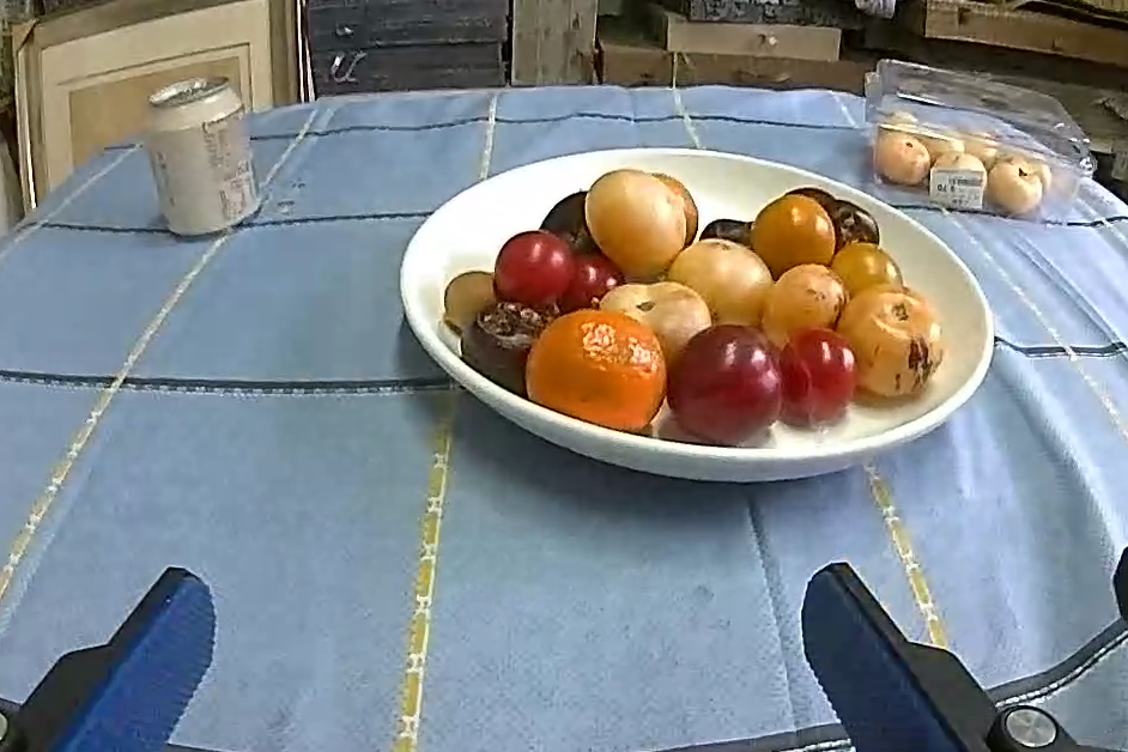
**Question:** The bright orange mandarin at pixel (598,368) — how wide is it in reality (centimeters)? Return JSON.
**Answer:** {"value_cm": 4.4}

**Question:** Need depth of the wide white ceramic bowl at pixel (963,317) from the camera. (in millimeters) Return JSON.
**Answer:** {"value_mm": 270}

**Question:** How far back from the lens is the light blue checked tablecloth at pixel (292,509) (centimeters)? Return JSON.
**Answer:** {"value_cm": 24.2}

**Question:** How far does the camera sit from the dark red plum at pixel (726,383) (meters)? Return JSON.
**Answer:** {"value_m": 0.228}

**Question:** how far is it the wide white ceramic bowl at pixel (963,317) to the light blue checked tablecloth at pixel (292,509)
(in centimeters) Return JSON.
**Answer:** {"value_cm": 27.7}

